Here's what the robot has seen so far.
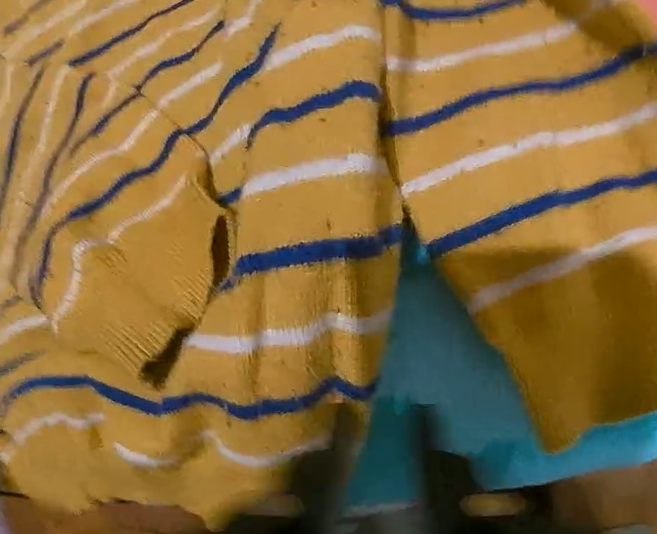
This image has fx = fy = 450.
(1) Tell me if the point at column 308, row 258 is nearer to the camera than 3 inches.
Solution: no
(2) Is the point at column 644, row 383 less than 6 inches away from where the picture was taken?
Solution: yes
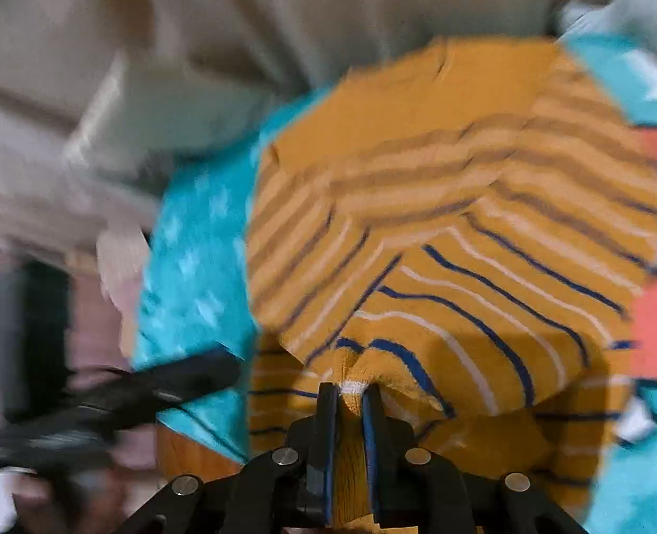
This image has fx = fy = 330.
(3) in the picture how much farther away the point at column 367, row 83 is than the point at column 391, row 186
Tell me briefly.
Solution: The point at column 367, row 83 is 3.8 inches farther back.
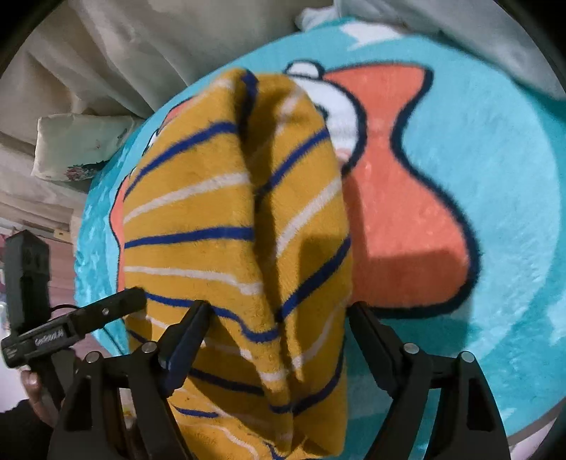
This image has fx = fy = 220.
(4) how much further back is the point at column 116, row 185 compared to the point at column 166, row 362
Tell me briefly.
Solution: Around 11.9 inches deeper.
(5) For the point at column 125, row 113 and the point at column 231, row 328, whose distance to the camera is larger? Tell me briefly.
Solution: The more distant is the point at column 125, row 113.
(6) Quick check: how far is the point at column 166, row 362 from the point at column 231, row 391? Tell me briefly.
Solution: Around 2.2 inches, point to point.
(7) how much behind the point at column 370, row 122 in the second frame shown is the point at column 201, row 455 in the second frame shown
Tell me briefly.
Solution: Approximately 44.2 inches.
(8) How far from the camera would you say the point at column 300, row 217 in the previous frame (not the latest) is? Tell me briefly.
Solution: Somewhere near 11.3 inches.
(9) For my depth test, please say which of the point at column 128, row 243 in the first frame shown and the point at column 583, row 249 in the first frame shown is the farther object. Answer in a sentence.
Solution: The point at column 128, row 243 in the first frame shown is the more distant one.
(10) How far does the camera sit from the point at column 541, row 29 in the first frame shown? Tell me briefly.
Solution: It's 4.8 inches away.
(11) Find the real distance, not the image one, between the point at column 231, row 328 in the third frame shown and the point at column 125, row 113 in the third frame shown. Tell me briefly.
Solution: Best guess: 23.3 inches.
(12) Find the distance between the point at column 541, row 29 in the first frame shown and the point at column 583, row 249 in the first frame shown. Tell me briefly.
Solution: Best guess: 3.0 inches.
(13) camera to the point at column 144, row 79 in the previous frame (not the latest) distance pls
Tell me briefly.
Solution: Estimated at 11.0 inches.
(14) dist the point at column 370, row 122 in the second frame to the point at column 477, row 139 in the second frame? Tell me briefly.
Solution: roughly 5.2 inches
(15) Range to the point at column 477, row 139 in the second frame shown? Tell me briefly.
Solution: It's 8.6 inches away.
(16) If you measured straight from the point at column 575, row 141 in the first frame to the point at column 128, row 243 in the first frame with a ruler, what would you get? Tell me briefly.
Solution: About 6.1 inches.
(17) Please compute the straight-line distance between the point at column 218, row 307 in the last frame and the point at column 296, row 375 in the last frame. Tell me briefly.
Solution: About 2.0 inches, straight-line.
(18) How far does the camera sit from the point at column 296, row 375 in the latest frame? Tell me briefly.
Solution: About 3.4 inches from the camera.
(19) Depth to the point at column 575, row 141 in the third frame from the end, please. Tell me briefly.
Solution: That's 4.5 inches.
